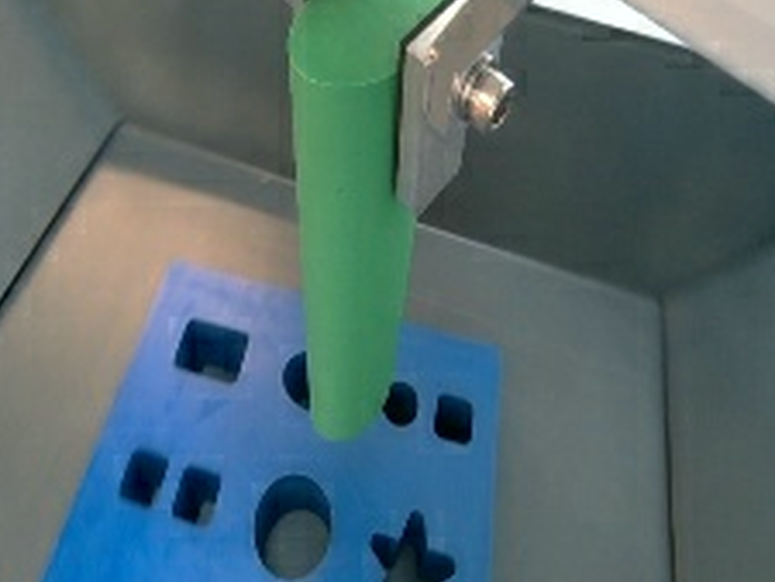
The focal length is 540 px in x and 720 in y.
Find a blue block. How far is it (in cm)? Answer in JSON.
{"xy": [211, 442], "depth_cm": 31.5}
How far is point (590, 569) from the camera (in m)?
0.33
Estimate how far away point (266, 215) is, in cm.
45.9
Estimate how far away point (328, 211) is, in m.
0.15
